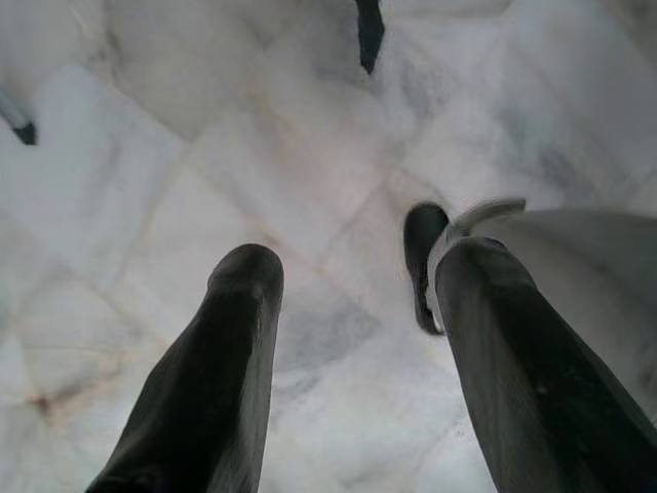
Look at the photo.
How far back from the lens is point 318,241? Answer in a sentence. It's about 61.3cm away.
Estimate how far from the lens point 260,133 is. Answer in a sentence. I'd estimate 60.6cm.
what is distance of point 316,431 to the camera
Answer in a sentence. The depth is 63.4cm.
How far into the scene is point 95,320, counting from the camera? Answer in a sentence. It's about 65.7cm away.
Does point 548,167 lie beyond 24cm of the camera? Yes
